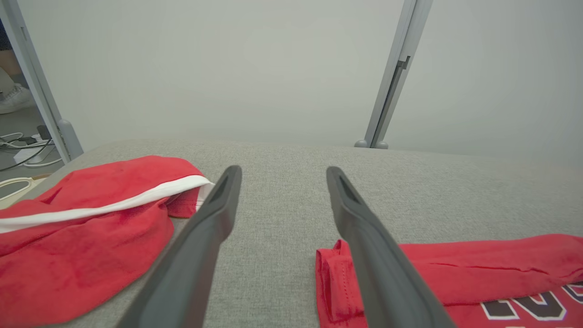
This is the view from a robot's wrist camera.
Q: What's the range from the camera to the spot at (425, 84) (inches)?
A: 24.9 in
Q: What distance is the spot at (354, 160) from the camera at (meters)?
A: 0.372 m
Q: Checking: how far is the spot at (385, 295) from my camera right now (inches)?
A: 2.2 in
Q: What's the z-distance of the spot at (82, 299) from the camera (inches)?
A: 6.2 in
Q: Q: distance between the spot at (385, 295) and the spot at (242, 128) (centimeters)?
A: 67.6 cm
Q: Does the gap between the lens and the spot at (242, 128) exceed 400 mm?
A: yes
